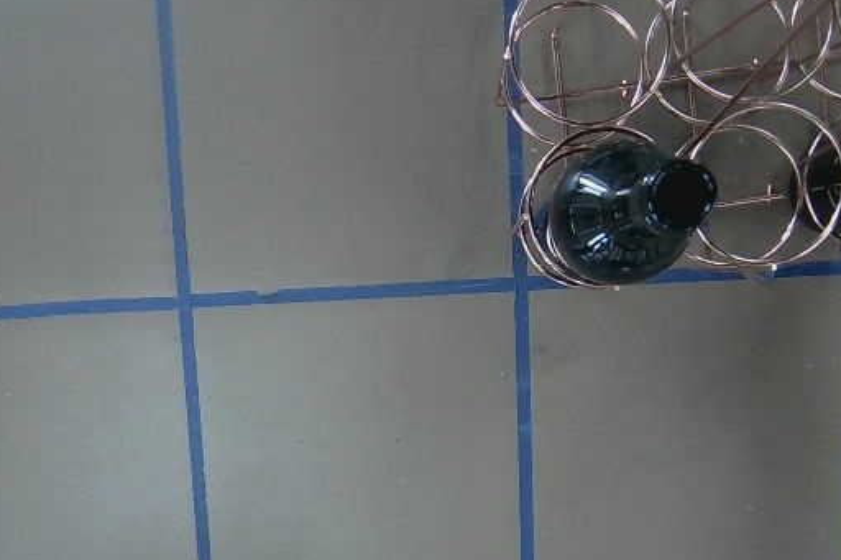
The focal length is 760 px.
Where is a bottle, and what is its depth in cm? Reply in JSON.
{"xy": [623, 214], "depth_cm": 34.8}
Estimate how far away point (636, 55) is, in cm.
51.7
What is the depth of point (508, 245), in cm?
53.7
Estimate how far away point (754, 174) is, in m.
0.519
